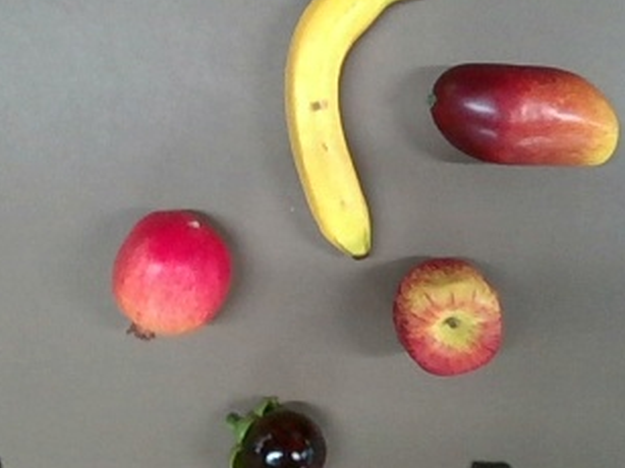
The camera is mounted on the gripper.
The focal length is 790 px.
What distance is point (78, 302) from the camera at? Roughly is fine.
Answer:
56 centimetres
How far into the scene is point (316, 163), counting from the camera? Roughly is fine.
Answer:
51 centimetres
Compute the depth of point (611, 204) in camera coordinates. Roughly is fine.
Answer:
55 centimetres
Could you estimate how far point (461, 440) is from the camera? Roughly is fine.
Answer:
58 centimetres
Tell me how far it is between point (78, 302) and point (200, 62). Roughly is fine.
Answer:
19 centimetres
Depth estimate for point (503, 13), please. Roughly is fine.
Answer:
53 centimetres
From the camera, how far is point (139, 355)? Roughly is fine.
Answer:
56 centimetres
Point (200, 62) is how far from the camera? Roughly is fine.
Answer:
53 centimetres
